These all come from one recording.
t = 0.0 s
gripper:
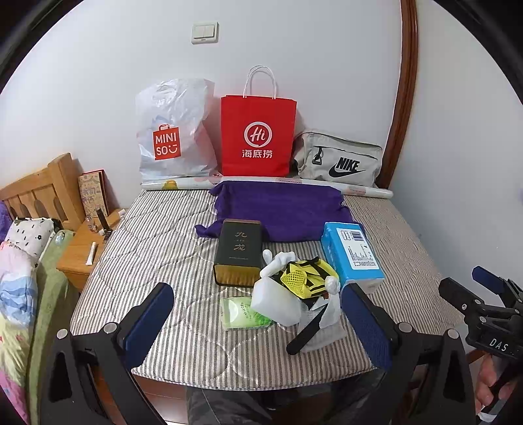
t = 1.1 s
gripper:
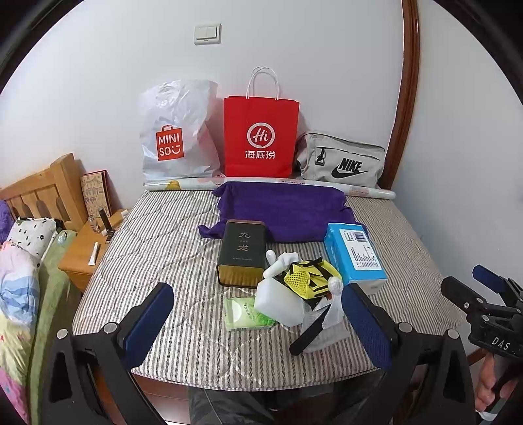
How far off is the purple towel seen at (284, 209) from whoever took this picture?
54.6cm
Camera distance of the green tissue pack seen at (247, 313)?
28.4cm
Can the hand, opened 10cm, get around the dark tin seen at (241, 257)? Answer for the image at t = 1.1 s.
yes
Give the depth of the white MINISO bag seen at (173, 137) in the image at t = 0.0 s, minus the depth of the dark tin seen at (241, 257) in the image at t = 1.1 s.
16.8cm
